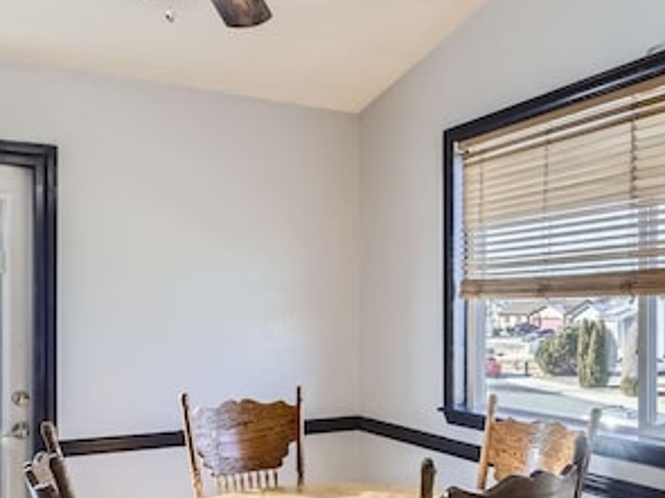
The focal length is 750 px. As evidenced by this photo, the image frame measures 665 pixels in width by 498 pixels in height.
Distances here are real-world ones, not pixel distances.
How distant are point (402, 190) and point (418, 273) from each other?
0.42m

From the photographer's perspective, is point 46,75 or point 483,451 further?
point 46,75

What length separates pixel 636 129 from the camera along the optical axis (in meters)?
2.38

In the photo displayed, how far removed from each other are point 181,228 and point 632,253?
6.40ft

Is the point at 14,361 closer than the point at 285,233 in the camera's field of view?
Yes

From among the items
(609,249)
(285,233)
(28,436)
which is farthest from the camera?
(285,233)

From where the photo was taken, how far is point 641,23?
237 centimetres

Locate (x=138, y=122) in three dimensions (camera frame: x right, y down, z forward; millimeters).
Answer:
(-851, -545, 3372)

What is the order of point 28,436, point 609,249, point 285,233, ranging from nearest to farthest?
point 609,249 → point 28,436 → point 285,233

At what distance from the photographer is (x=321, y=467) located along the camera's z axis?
3.65m

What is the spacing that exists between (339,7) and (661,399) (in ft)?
6.10

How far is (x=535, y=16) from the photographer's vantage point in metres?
2.78

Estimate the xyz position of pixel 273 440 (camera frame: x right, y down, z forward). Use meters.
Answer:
(-0.22, 0.73, 2.79)

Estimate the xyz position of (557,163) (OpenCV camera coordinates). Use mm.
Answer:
(802, -298, 2671)

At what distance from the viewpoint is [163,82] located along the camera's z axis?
11.2 feet

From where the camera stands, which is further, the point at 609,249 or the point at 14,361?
the point at 14,361

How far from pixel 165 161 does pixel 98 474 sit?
1.41 metres

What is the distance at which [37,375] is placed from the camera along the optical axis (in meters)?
3.05

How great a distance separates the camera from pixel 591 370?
2.57 meters

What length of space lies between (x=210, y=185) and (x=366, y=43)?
944 mm

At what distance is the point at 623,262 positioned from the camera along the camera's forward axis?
7.82ft

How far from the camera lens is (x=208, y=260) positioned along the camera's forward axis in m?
3.46

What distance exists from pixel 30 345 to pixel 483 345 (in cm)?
188
